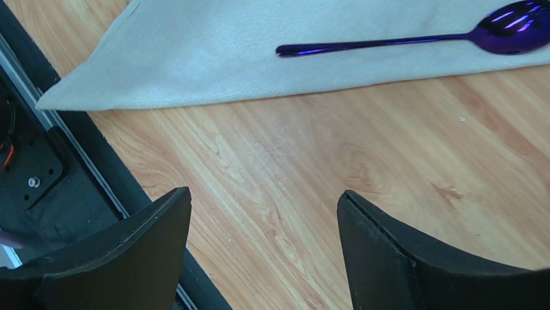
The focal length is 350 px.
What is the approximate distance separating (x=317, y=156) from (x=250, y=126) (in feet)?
0.219

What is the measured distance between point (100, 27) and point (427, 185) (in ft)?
1.149

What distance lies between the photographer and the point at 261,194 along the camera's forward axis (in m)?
0.313

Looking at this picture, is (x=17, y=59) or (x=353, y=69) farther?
(x=17, y=59)

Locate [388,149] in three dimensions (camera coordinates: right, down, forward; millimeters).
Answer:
(93, -5, 292)

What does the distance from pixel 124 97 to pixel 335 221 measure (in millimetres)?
229

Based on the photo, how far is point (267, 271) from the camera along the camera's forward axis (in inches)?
12.12

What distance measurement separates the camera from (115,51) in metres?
0.345

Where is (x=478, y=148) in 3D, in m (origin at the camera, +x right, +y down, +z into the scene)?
(0.158, -0.005, 0.278)

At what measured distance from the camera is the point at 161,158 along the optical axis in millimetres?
337

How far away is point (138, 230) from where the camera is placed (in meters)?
0.096

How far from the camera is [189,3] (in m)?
0.337

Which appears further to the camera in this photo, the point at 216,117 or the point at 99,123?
the point at 99,123

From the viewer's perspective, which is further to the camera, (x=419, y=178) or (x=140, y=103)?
(x=140, y=103)

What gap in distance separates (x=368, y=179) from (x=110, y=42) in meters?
0.281

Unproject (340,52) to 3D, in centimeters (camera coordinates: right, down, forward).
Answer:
(5.6, -8.7, 30.3)

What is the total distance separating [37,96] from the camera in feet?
1.239

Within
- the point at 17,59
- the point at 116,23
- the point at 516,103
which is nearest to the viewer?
the point at 516,103

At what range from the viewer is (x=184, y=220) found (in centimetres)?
14.2

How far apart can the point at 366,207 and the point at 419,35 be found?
0.223 meters

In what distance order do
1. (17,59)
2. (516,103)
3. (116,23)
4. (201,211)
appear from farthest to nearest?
(17,59), (116,23), (201,211), (516,103)

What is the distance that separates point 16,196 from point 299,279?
0.305 metres

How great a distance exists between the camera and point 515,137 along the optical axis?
27.2 cm
